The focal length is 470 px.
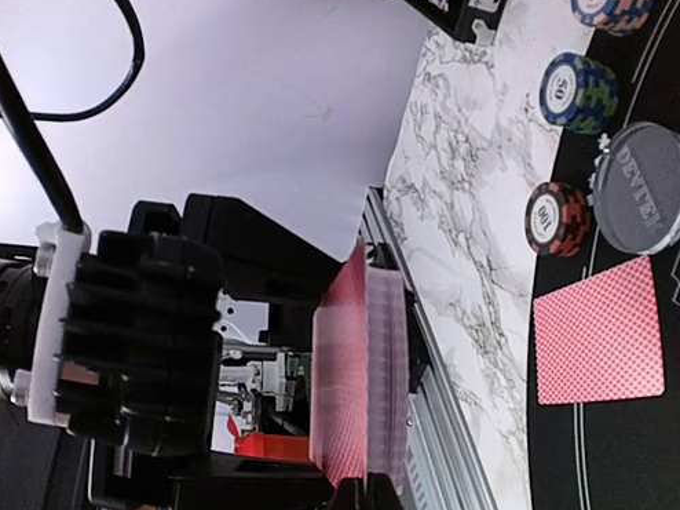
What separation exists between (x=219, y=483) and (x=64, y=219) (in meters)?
0.09

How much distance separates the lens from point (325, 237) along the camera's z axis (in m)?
0.73

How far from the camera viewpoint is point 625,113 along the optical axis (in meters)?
0.20

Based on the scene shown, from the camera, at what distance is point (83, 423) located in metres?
0.06

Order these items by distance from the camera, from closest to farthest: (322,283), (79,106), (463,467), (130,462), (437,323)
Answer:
(130,462), (322,283), (463,467), (437,323), (79,106)

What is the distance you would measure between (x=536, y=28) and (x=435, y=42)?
19.9 cm

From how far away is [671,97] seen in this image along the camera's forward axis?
6.63 inches

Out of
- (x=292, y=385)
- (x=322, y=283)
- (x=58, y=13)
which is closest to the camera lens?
(x=322, y=283)

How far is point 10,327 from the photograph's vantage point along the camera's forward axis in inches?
5.21

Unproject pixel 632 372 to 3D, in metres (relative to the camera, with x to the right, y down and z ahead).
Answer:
(0.132, 0.054, 0.183)

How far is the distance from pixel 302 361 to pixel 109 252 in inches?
48.73

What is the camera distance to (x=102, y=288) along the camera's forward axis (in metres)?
0.07

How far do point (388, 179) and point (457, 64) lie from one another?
0.20m

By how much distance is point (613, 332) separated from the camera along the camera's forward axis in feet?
0.66

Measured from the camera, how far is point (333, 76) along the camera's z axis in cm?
57.9

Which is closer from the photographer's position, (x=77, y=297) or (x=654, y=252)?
(x=77, y=297)

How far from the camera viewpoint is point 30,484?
11.221 ft

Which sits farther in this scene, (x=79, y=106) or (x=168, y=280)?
(x=79, y=106)

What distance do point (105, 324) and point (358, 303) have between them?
0.07 m

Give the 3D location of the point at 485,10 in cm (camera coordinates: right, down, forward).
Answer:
(11.0, -18.8, 32.1)

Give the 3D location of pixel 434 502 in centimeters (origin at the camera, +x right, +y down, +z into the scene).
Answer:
(8.1, 21.7, 37.3)

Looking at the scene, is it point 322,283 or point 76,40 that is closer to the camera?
point 322,283

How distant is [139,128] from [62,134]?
122 millimetres
